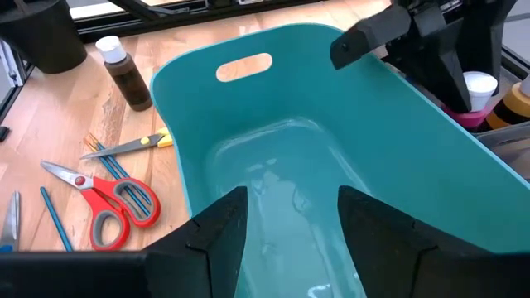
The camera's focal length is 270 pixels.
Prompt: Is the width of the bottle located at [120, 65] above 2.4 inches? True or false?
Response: False

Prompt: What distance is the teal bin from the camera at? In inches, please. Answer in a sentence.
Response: The teal bin sits 13.1 inches from the camera.

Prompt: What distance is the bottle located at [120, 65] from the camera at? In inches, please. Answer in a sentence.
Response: The depth of the bottle located at [120, 65] is 13.1 inches.

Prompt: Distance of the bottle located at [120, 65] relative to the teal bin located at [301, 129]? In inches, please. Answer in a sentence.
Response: Taking depth into account, the teal bin located at [301, 129] and the bottle located at [120, 65] are 9.4 inches apart.

